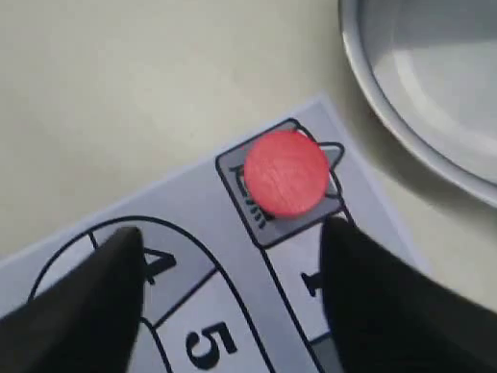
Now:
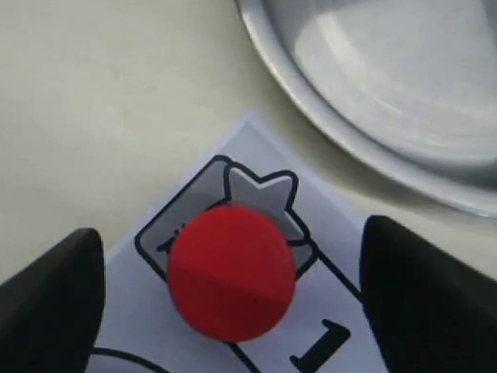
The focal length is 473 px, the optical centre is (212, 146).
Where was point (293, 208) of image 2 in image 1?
[335, 171]
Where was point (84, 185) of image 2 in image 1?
[193, 113]
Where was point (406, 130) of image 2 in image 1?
[434, 140]
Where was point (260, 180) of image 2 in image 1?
[316, 145]
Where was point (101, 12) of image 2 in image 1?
[241, 2]
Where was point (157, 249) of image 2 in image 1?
[229, 169]
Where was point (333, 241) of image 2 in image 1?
[356, 202]
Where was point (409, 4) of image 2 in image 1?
[463, 54]
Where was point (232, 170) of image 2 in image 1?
[298, 131]
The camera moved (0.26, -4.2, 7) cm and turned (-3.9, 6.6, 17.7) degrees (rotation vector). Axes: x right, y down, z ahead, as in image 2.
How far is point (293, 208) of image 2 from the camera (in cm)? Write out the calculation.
Match in image 1: (335, 171)
Lens distortion: small
Corrected for the turn = (335, 171) rotated by (3.9, -6.6, -17.7) degrees = (276, 110)
Parallax in y = 110 − 208 = -98 px
Pixels from centre = 110 − 146 = -36 px
Depth = (focal length × move down − pixels from centre × move ahead) ÷ parallax = (473 × (-4.2) − (-36) × 7) ÷ (-98) = (-1986.6 − (-252)) ÷ (-98) = -1734.6 ÷ (-98) = 17.7 cm
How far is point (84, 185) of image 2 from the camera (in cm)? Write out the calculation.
Match in image 1: (193, 113)
Lens distortion: small
Corrected for the turn = (193, 113) rotated by (3.9, -6.6, -17.7) degrees = (124, 96)
Parallax in y = 96 − 185 = -89 px
Pixels from centre = 96 − 146 = -50 px
Depth = (focal length × move down − pixels from centre × move ahead) ÷ parallax = (473 × (-4.2) − (-50) × 7) ÷ (-89) = (-1986.6 − (-350)) ÷ (-89) = -1636.6 ÷ (-89) = 18.4 cm
